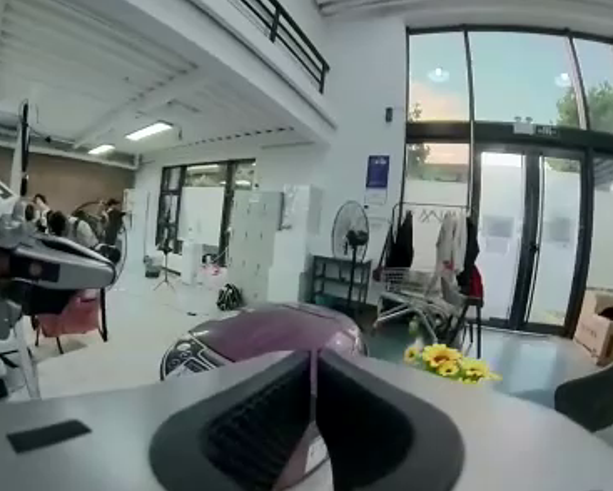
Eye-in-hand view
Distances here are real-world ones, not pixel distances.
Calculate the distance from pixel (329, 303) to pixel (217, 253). 2.72 m
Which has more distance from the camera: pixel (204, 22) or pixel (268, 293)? pixel (268, 293)
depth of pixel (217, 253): 4.92 m
